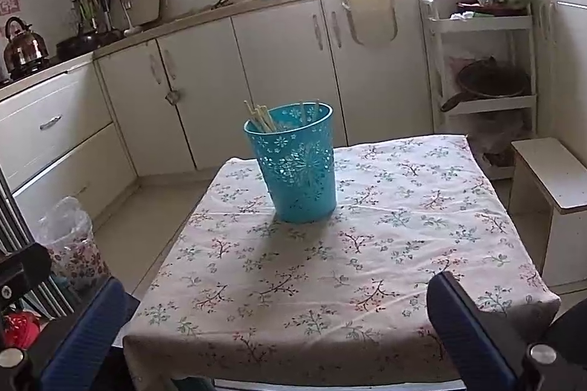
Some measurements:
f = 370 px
Let's figure out how wide the teal basket is. Use meters. Answer: Close to 0.110 metres.
Figure out whether the white step stool or the teal basket is nearer the camera. Answer: It looks like the teal basket is nearer.
Looking at this picture, how long is the teal basket? Use meters. Answer: I'd say 0.195 metres.
